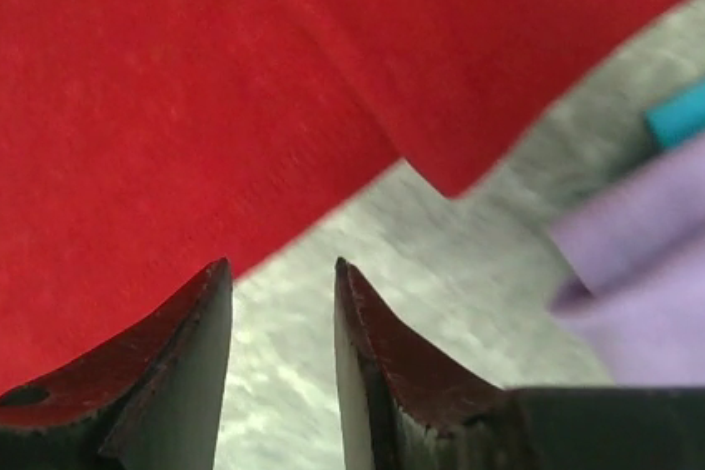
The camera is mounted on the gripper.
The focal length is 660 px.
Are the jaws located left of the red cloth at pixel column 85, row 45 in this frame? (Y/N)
N

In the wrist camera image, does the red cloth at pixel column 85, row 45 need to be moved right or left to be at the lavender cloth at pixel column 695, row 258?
right

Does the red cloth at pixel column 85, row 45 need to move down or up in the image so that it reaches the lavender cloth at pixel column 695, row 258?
down

